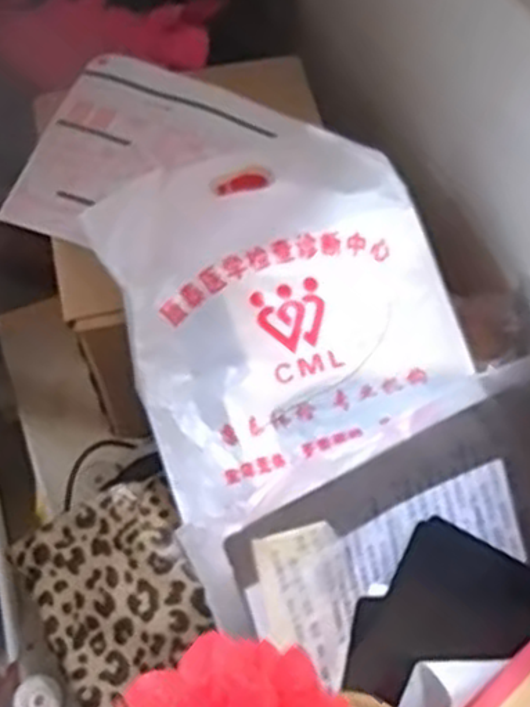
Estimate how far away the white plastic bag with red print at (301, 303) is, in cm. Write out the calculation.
Endpoints: (131, 181), (245, 517)
True size ≈ 34.7 cm
Size in pixels = sqrt((245 - 131)^2 + (517 - 181)^2) = 355 px
Focal length ≈ 950 px
Depth = focal length * true size / size in pixels = 950 * 34.7 / 355 = 92.9 cm
